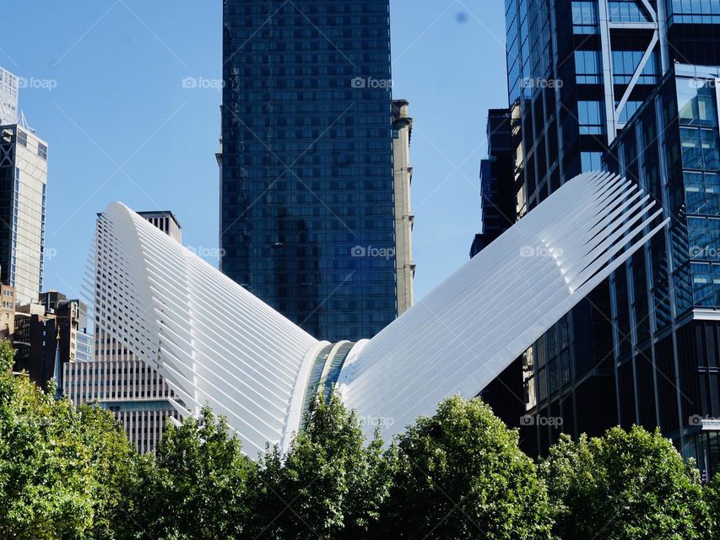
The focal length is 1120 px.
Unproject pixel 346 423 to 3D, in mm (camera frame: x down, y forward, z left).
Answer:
(4970, 36217, 438)

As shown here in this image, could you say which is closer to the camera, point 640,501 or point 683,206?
point 640,501

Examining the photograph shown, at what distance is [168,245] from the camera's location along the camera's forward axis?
55.3m

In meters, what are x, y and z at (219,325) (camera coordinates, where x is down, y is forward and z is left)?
(2.43, 49.10, 6.17)

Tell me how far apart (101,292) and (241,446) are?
15.3m

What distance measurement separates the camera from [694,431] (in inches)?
2362

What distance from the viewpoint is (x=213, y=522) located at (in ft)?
114

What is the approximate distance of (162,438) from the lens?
123 feet

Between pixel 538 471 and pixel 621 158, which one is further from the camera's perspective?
pixel 621 158

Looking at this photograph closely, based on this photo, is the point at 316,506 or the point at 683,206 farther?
the point at 683,206

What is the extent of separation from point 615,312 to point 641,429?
37532 mm

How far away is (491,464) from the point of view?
34264 mm

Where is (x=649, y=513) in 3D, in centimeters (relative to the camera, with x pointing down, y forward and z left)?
(777, 3566, -924)

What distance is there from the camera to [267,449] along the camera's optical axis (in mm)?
37052

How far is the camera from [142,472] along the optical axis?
3657cm

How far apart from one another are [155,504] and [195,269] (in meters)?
20.6

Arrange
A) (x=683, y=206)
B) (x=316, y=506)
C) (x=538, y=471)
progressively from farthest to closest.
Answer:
(x=683, y=206)
(x=538, y=471)
(x=316, y=506)

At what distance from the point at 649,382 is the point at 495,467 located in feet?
115

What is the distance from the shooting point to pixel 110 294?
4974 centimetres

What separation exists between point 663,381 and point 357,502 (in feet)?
112

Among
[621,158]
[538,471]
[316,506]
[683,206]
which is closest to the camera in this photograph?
[316,506]

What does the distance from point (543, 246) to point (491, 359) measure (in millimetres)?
10121

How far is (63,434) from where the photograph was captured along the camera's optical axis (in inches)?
1584
